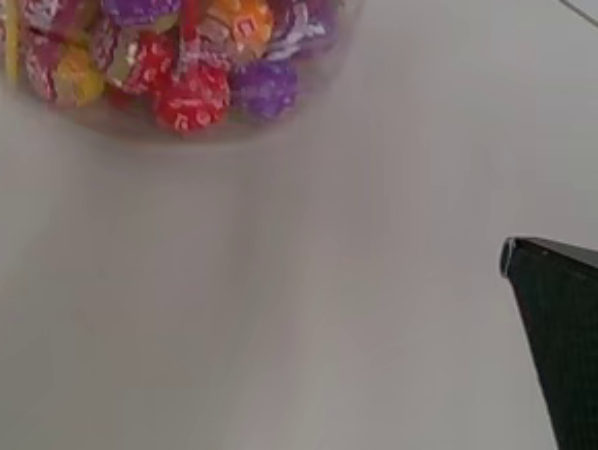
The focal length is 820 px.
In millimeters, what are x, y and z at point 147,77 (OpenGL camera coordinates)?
(-38, 37, -203)

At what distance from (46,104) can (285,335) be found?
0.304 feet

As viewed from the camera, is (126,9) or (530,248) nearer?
(530,248)

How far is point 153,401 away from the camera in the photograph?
0.174 m

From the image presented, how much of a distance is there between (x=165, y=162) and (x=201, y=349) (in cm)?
5.8

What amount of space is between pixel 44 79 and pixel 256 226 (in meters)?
0.068

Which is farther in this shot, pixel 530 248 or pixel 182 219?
pixel 182 219

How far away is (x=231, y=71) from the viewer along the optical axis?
20.8 centimetres

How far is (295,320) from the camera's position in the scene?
7.76 inches

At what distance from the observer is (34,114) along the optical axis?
217 millimetres

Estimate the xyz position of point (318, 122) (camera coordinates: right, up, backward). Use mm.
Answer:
(5, 30, -244)

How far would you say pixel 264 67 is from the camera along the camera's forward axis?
0.213 meters

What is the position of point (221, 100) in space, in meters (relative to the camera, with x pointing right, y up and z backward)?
(-0.021, 0.033, -0.212)

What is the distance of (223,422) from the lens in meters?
0.175

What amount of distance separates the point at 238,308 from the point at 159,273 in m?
0.021

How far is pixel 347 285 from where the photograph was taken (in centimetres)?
20.9

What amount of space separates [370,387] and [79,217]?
82mm

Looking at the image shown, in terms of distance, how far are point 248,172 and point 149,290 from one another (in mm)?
49

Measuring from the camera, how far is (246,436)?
0.175 metres

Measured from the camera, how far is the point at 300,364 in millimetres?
190
